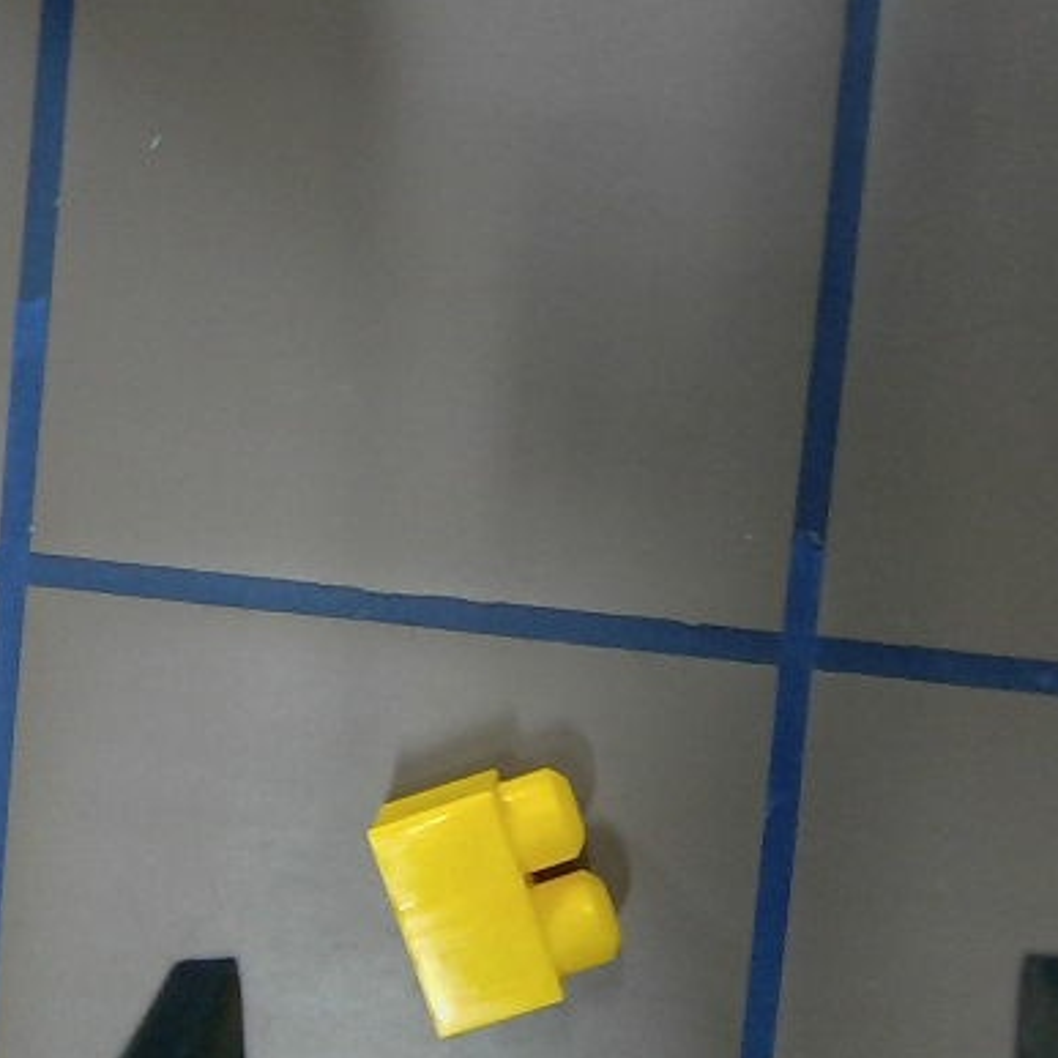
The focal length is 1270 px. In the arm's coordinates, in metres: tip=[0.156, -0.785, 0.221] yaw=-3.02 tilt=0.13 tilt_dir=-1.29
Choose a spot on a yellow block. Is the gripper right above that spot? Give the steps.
Yellow block: at (493, 933)
Going straight down, the gripper lands at: (604, 724)
Error right in the picture ≈ -0.033 m
Error up in the picture ≈ -0.053 m
Picture right, in the arm's axes = (cos(yaw), sin(yaw)) = (cos(-3.02), sin(-3.02)) = (-0.993, -0.121)
Picture up, in the arm's axes = (-sin(yaw), cos(yaw)) = (0.121, -0.993)
Move = error right × picture right + error up × picture up = -0.033 × (-0.993, -0.121) + (-0.053) × (0.121, -0.993) = (0.026, 0.057) m
Goal = tip + move = (0.156, -0.785) + (0.026, 0.057) = (0.182, -0.728) m
Length of the move = √(0.026² + 0.057²) = 0.063 m
Lined up (within 0.02 m)? 0.063 ≥ 0.02, so no
